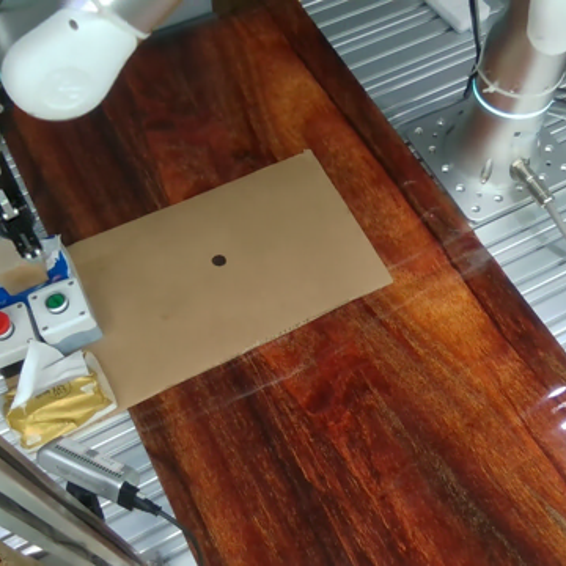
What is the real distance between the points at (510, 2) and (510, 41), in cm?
5.4
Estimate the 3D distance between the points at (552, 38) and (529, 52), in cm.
3.7
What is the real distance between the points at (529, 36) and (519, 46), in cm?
2.5
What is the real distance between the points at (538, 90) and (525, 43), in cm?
9.5
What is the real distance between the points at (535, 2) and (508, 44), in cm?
9.7
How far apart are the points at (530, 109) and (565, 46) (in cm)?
11.6
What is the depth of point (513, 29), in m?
0.960
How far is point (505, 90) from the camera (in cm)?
104.1
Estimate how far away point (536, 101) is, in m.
1.057
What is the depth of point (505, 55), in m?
0.997
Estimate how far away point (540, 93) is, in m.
1.043
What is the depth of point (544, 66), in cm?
99.4
